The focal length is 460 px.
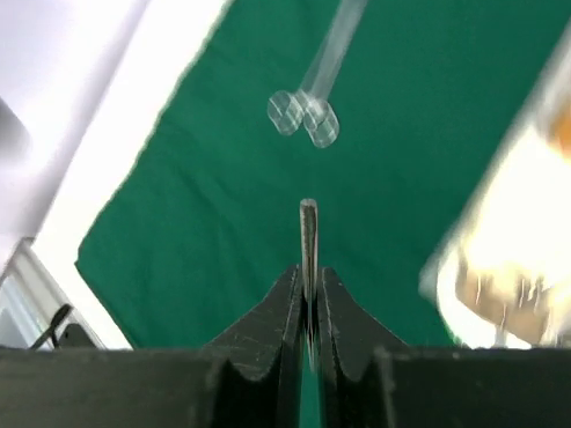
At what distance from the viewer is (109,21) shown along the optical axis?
24.01 inches

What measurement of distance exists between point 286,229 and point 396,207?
0.102 metres

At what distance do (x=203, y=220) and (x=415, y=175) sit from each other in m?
0.218

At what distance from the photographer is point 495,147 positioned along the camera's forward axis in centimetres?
31.5

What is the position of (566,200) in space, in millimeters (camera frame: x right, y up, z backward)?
(172, 8, -267)

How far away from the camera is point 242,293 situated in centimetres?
41.3

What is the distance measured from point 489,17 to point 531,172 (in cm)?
13.8

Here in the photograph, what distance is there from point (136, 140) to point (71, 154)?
15.9 centimetres

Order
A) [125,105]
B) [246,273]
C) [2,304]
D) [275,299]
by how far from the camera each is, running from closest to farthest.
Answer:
1. [275,299]
2. [246,273]
3. [125,105]
4. [2,304]

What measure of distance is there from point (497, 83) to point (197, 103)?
0.312 m

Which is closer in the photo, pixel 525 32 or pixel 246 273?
pixel 525 32

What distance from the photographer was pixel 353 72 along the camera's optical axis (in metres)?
0.401

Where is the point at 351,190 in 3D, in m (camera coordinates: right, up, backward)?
(0.055, 0.019, -0.373)

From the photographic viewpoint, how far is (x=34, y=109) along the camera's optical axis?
599 mm

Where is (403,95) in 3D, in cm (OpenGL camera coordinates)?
(9.7, 9.7, -36.7)

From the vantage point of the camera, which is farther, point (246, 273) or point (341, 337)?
point (246, 273)

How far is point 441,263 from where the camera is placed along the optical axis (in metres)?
0.304

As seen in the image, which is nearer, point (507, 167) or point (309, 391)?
point (507, 167)

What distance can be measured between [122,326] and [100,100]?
0.332m

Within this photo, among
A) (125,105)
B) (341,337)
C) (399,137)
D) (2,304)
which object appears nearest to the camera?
(341,337)

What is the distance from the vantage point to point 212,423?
0.040 m

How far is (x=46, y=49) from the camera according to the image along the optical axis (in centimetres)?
57.7

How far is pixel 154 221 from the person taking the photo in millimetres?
502
